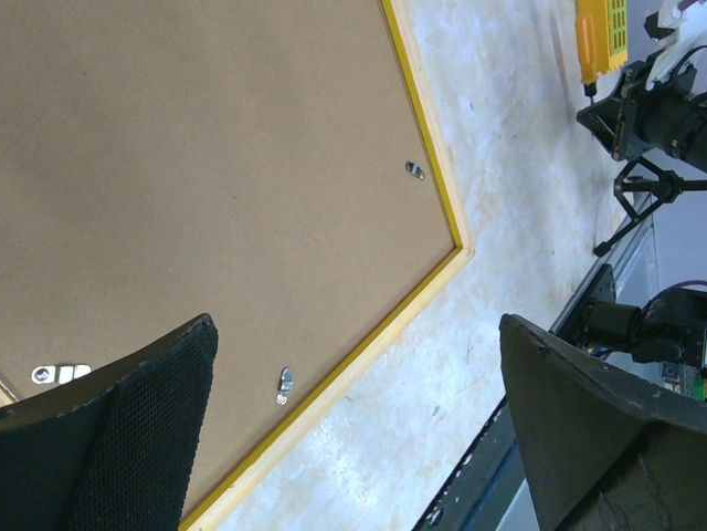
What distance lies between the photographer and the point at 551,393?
4.22 inches

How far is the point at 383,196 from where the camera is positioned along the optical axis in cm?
35.4

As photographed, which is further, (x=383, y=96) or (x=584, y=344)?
(x=584, y=344)

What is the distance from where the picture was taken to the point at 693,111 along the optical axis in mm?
436

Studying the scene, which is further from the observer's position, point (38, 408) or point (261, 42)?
point (261, 42)

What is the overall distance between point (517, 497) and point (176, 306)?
49.2cm

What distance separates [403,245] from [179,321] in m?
0.183

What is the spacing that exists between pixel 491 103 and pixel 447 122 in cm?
7.2

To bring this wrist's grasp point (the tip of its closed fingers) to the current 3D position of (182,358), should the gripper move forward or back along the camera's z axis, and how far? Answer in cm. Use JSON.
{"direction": "back", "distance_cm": 3.0}

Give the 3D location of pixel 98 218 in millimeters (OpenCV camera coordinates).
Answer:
(-120, -22, 226)

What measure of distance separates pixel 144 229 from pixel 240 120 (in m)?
0.082

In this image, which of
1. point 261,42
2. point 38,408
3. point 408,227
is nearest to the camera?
point 38,408

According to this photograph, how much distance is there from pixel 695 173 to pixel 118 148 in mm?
680

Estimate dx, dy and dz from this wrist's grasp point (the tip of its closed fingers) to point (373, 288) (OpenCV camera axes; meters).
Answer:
(0.013, -0.002, 0.207)

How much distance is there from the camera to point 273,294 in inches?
11.67

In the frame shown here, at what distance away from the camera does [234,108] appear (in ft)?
0.878

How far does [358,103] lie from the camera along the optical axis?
32.9cm

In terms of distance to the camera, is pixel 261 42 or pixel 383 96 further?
pixel 383 96

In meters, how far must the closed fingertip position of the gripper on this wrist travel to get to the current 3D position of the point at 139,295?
0.144

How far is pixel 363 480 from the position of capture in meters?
0.383

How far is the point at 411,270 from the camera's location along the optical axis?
1.259 ft

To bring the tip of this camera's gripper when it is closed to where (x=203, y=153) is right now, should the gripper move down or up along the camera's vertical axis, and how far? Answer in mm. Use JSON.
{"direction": "up", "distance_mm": 80}

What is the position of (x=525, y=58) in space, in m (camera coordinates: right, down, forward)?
(0.179, -0.216, 0.491)

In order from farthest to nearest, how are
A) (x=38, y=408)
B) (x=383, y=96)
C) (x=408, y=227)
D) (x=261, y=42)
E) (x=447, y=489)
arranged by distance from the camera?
(x=447, y=489) → (x=408, y=227) → (x=383, y=96) → (x=261, y=42) → (x=38, y=408)

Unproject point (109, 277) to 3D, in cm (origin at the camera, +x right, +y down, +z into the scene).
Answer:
(-11.8, 0.6, 23.2)

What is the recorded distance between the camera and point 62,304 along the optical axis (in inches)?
8.62

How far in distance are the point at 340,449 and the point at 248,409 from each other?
10.3cm
